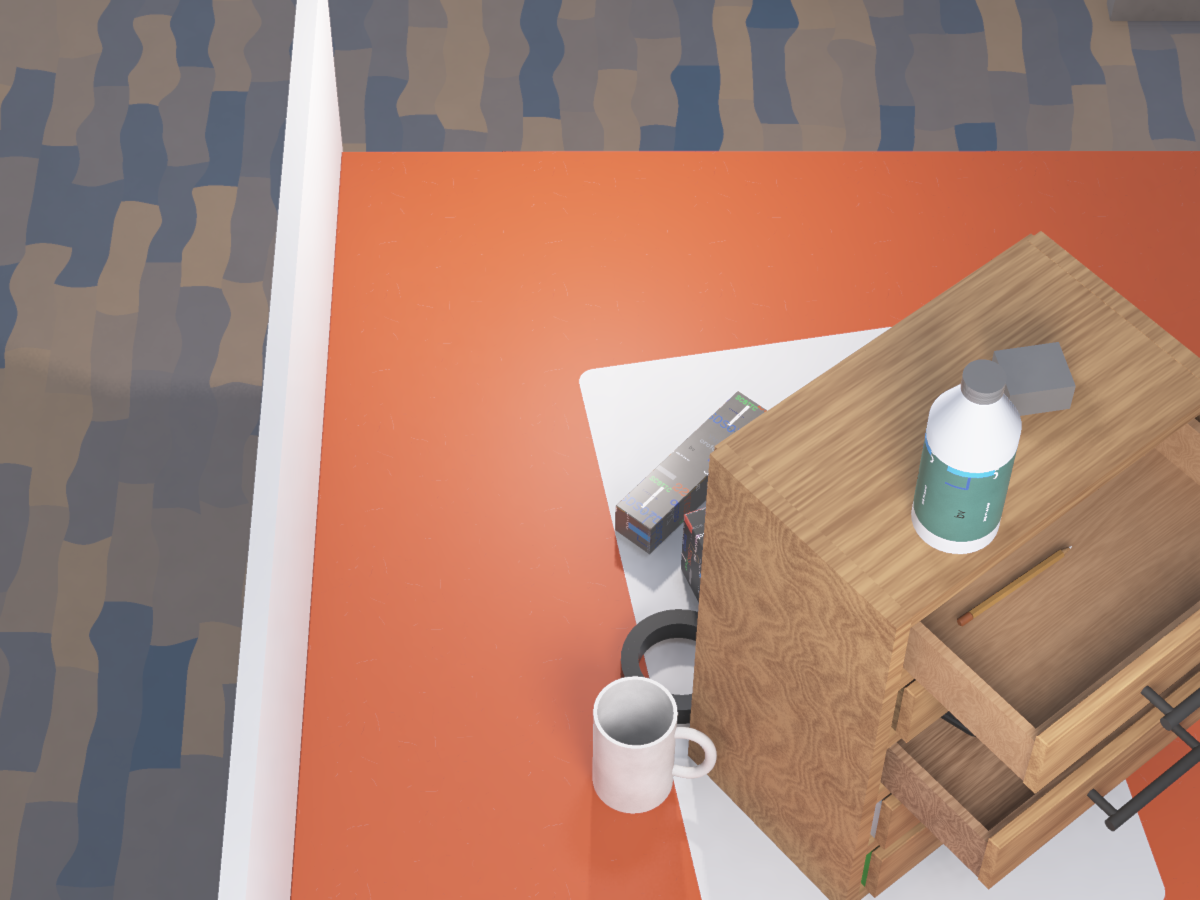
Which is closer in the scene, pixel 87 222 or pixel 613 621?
pixel 613 621

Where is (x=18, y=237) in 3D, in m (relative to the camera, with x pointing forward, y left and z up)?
(3.439, 0.783, 0.286)

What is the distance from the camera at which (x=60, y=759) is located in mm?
2952

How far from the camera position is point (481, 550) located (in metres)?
2.401

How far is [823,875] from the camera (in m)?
2.166

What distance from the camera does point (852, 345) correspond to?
255.6 cm

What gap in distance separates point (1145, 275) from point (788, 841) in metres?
0.779

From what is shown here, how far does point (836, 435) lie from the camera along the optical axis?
192.8 centimetres

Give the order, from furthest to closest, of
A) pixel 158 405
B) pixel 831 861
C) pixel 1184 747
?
1. pixel 158 405
2. pixel 1184 747
3. pixel 831 861

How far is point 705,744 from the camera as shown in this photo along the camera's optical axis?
7.140 feet

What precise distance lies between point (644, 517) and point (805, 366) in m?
0.273

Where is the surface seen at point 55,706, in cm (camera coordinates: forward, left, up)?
(299.5, 63.8, -30.1)

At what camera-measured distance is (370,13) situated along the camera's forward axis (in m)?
3.709

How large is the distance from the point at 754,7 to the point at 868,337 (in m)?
1.279

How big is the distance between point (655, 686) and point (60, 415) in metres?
1.323

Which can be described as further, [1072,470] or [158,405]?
[158,405]

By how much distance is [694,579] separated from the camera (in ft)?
7.726
